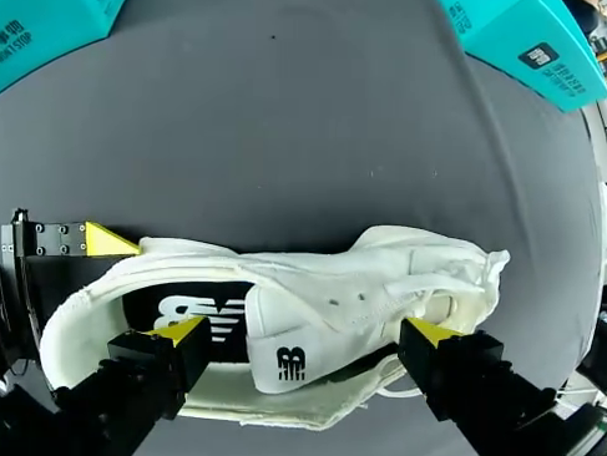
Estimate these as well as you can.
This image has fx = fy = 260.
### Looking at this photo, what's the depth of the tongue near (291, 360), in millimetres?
111mm

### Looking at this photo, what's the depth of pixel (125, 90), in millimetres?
160mm

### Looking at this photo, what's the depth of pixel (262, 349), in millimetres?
109mm

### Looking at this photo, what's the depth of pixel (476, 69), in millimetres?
230mm

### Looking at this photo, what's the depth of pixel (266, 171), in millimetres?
183mm

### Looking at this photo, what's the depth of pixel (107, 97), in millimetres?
157mm

